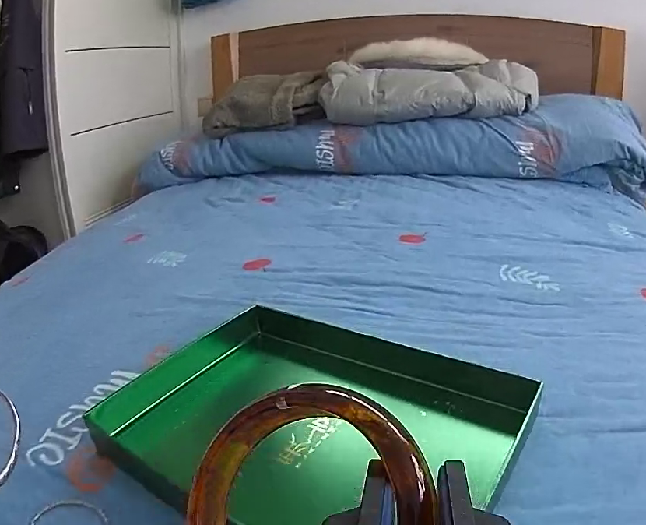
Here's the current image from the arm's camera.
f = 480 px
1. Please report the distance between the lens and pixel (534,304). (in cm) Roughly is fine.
53 cm or so.
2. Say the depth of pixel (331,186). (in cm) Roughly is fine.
Its depth is about 119 cm.
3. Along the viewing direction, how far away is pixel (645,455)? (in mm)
I'd estimate 277 mm.
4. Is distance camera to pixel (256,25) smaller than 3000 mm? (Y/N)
Y
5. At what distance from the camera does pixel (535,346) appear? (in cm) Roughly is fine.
Somewhere near 44 cm.
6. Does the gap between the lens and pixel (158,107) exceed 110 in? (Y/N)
N
